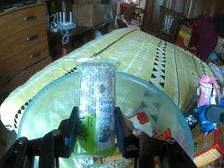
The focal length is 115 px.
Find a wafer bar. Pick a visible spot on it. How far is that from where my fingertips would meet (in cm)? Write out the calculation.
Where the fingertips would meet: pixel (94, 113), depth: about 13.1 cm
Wafer bar: pixel (97, 106), depth: about 10.3 cm
Ahead = object depth - fingertip depth = 10.3 - 13.1 = -2.8 cm
Right of the fingertips: about 0.3 cm
Down from the fingertips: about -1.4 cm
Total distance = sqrt(ahead^2 + right^2 + down^2) = sqrt((-2.8)^2 + 0.3^2 + (-1.4)^2) = 3.1 cm
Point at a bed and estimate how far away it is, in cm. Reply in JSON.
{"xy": [152, 58], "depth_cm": 67.9}
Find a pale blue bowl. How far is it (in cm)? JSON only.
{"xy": [35, 106], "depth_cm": 19.0}
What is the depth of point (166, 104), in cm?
25.4
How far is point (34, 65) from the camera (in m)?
1.005
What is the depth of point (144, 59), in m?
0.640
